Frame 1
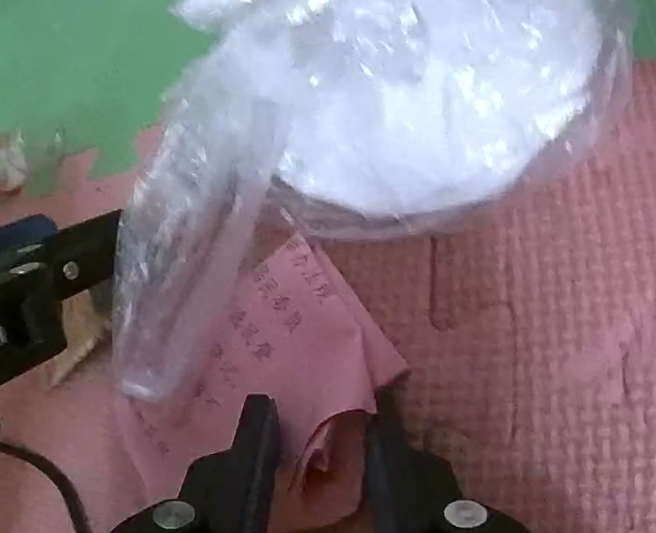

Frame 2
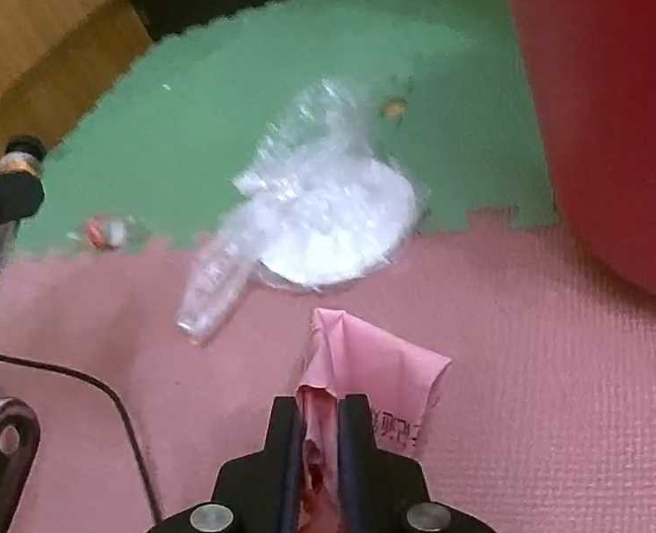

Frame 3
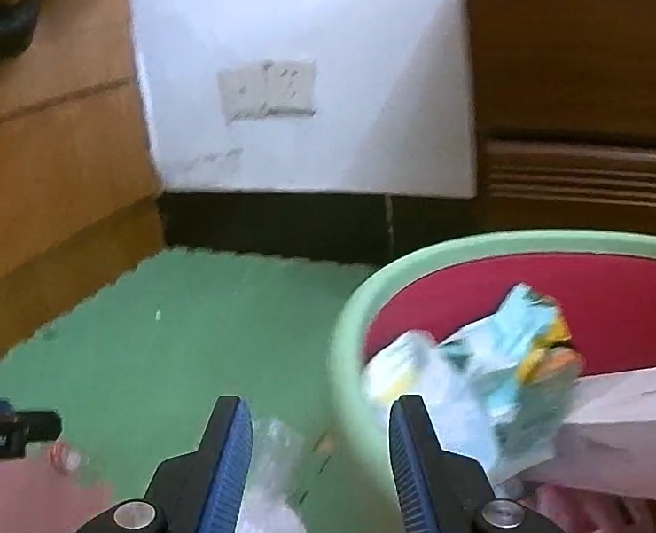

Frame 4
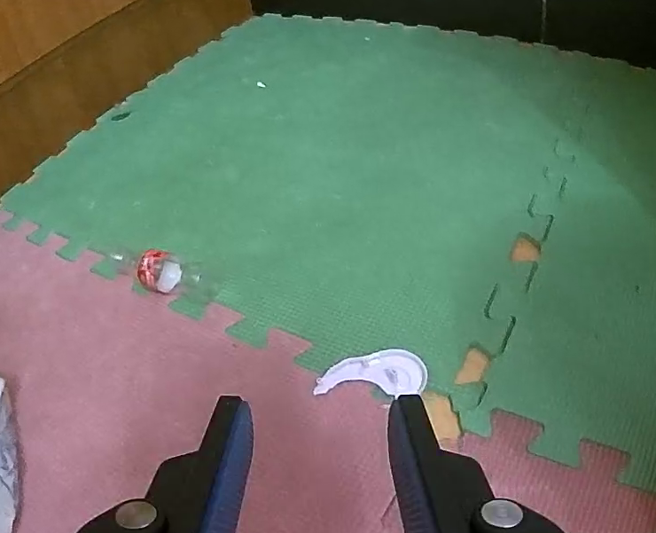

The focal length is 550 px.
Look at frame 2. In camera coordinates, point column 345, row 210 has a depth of 349 mm.
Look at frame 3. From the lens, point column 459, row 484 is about 89 mm away.
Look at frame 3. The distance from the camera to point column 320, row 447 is 527 mm.
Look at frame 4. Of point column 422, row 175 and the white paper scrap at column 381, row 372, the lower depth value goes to the white paper scrap at column 381, row 372.
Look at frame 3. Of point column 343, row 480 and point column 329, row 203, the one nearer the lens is point column 343, row 480.
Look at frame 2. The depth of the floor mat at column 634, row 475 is 197 mm.
